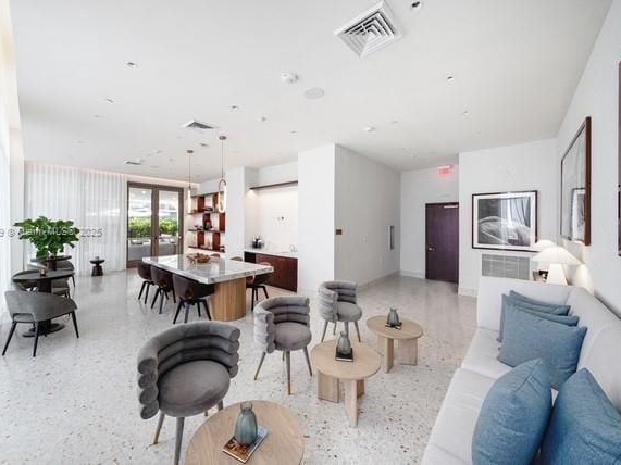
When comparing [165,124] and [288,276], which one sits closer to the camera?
[165,124]

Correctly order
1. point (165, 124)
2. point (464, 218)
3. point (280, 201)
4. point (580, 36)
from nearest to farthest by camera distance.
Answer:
point (580, 36), point (165, 124), point (464, 218), point (280, 201)

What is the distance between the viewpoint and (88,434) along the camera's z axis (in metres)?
1.84

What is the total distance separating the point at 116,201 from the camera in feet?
26.0

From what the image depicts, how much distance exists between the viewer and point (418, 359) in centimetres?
303

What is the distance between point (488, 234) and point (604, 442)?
5453 millimetres

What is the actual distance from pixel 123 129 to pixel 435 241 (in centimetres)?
752

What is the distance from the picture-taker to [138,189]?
27.6 ft

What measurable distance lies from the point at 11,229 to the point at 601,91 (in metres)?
8.57

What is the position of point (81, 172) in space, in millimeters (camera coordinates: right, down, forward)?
(-6759, -1778, 7255)

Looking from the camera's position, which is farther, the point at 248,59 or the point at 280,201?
the point at 280,201

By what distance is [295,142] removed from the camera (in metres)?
5.11

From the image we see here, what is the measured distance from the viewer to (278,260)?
619 cm

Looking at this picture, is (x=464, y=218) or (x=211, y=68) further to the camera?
(x=464, y=218)

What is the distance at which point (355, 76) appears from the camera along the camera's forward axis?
2.80 meters

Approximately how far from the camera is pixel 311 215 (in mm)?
5597

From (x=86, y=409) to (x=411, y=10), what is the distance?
13.4 feet

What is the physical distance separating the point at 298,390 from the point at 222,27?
3209 mm

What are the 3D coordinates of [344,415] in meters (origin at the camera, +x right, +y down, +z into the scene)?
(0.26, 1.47, 2.10)

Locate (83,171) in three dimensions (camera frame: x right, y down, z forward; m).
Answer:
(-6.72, -1.82, 7.29)

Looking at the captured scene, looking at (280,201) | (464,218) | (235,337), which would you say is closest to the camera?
(235,337)

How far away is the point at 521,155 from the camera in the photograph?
17.2 feet

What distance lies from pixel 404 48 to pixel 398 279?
5.93 meters
